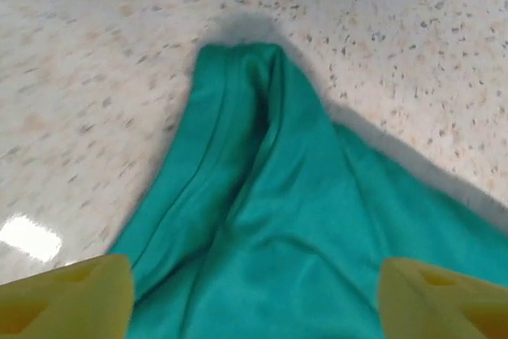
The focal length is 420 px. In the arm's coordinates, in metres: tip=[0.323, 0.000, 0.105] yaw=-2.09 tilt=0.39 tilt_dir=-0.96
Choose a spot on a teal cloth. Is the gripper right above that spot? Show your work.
Teal cloth: pixel (268, 221)
Spot straight below the gripper: (218, 177)
Gap right in the picture ≈ 0.021 m
Gap up in the picture ≈ -0.019 m
Picture right, in the arm's axes = (cos(yaw), sin(yaw)) = (cos(-2.09), sin(-2.09)) = (-0.496, -0.868)
Picture up, in the arm's axes = (-sin(yaw), cos(yaw)) = (0.868, -0.496)
Move = gap right × picture right + gap up × picture up = 0.021 × (-0.496, -0.868) + (-0.019) × (0.868, -0.496) = (-0.027, -0.009) m
Target = tip + move = (0.323, 0.000) + (-0.027, -0.009) = (0.296, -0.009) m
Length of the move = √((-0.027)² + (-0.009)²) = 0.028 m
Lined up (within 0.02 m)? 0.028 ≥ 0.02, so no
